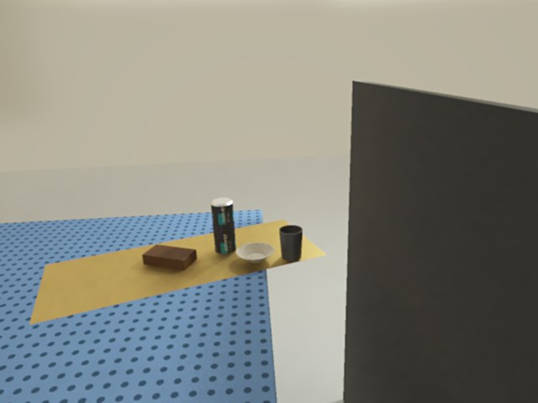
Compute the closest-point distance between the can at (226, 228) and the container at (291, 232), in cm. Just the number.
11.3

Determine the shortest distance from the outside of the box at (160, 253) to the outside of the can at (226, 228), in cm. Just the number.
4.9

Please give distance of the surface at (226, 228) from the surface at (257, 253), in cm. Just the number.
9.7

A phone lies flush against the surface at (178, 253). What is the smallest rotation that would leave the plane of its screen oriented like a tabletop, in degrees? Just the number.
0

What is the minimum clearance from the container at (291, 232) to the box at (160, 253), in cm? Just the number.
20.1

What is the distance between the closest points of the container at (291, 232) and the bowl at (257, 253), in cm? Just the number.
1.5

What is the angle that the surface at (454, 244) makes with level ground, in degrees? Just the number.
90

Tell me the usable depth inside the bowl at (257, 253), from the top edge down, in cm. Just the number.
1.8

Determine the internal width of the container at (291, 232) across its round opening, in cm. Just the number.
5.1

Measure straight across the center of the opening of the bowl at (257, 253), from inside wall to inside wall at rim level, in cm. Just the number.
8.6

